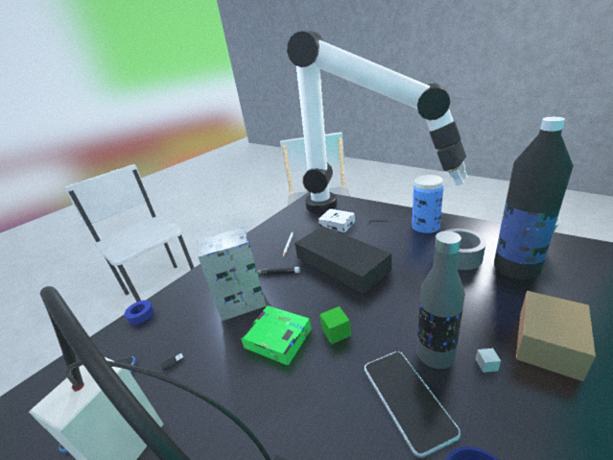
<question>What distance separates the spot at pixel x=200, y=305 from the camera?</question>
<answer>71.3 centimeters</answer>
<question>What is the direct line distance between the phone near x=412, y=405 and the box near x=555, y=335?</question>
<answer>23.7 centimeters</answer>
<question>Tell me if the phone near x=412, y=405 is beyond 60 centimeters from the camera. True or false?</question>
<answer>false</answer>
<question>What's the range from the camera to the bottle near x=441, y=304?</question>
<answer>43.9 centimeters</answer>
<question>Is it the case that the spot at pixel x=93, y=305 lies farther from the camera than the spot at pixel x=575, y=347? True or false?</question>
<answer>true</answer>
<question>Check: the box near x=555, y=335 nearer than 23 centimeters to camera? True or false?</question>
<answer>false</answer>
